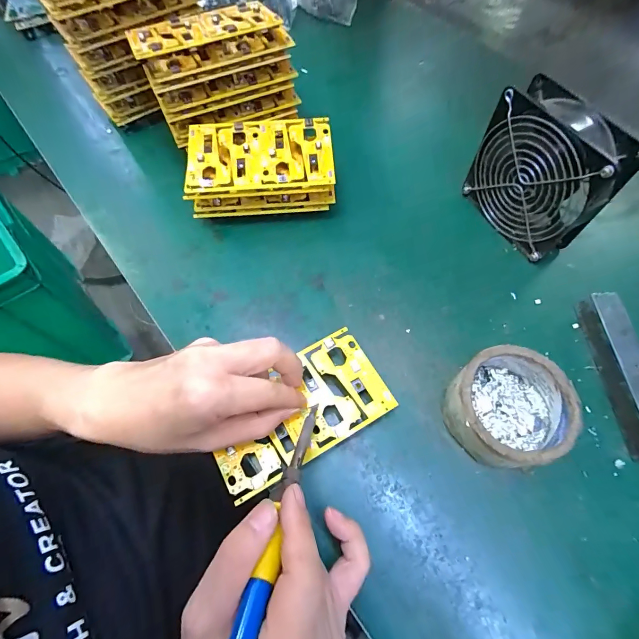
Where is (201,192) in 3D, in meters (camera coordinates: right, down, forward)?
(-0.111, -0.120, 0.343)

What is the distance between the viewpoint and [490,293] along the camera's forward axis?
0.344m

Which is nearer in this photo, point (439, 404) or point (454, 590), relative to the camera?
point (454, 590)

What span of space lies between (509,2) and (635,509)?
2538mm

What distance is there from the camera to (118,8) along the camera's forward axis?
0.363m

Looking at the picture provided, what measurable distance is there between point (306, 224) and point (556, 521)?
34.1 cm

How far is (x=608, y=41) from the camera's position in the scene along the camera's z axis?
1818mm

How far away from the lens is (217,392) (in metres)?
0.212

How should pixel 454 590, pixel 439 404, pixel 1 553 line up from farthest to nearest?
pixel 439 404 → pixel 454 590 → pixel 1 553

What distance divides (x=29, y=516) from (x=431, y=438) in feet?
0.937

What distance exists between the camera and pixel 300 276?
0.359 meters

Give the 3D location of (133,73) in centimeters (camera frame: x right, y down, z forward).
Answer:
(-21.0, -27.8, 41.5)

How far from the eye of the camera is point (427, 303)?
341 millimetres

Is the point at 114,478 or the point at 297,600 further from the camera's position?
the point at 114,478

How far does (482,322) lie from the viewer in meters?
0.330

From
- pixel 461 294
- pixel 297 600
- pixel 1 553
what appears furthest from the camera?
pixel 461 294

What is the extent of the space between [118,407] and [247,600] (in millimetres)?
135

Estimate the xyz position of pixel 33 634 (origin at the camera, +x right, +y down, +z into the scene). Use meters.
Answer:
(-0.157, 0.174, 0.202)

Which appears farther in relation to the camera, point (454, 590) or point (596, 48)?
point (596, 48)

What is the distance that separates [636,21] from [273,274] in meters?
2.587

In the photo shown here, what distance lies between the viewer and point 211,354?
0.745ft

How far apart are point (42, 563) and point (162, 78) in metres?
0.399

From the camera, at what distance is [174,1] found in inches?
15.04
